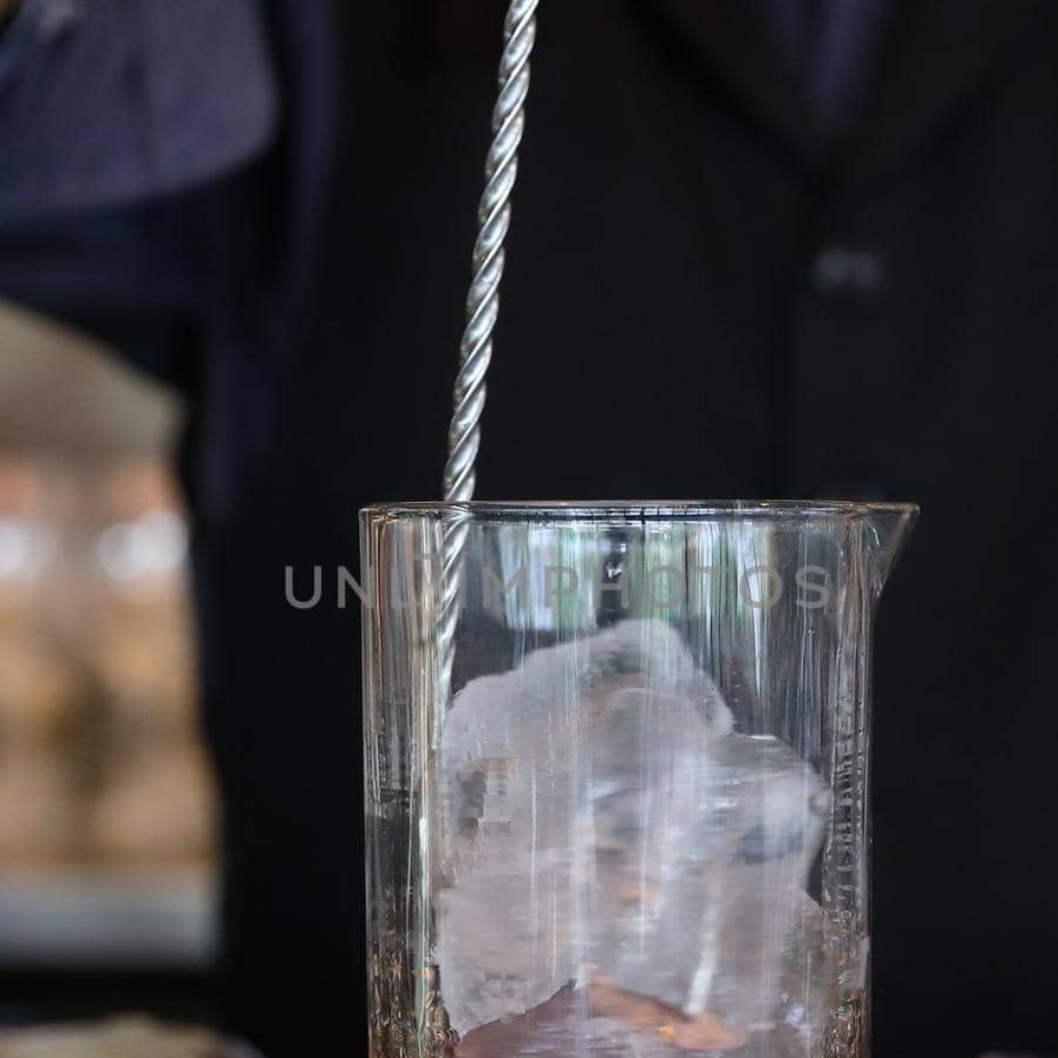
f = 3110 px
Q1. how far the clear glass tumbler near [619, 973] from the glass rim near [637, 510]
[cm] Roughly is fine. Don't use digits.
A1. eight centimetres

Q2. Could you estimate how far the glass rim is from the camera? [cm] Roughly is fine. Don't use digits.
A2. fifty-three centimetres

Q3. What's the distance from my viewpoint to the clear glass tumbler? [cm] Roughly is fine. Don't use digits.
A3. fifty-three centimetres

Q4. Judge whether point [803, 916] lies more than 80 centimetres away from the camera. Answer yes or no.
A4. no

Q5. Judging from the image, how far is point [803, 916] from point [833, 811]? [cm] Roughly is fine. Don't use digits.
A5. two centimetres

